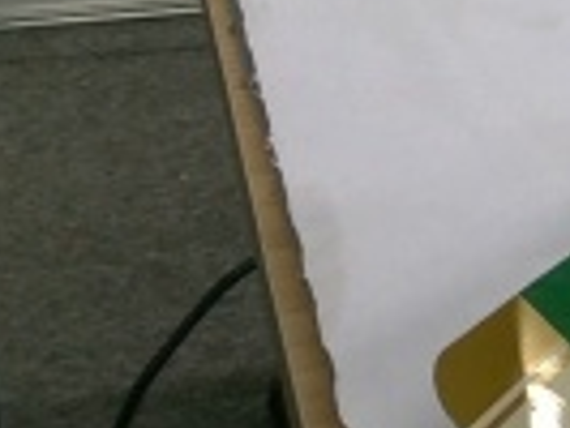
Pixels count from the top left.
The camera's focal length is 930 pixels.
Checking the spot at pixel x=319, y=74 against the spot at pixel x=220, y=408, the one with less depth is the spot at pixel x=319, y=74.
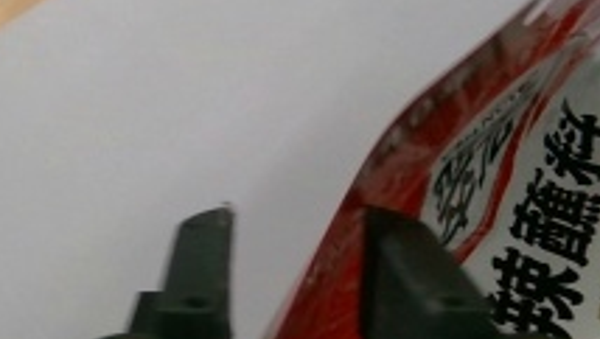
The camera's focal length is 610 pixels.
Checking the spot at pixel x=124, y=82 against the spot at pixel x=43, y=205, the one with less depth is the spot at pixel x=43, y=205.
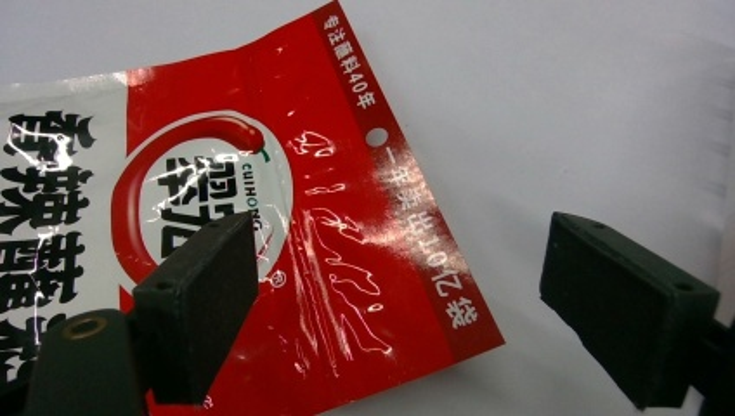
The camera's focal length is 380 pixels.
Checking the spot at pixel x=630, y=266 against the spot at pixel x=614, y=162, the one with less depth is the spot at pixel x=630, y=266.
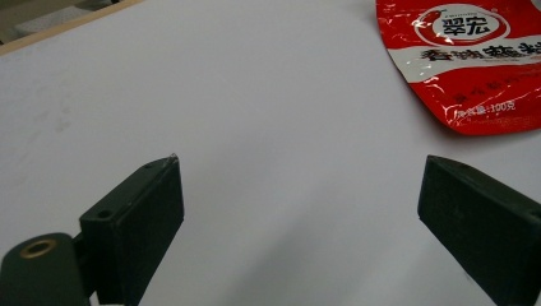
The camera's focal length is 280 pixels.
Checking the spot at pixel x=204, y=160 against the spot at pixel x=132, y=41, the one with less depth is the spot at pixel x=204, y=160.
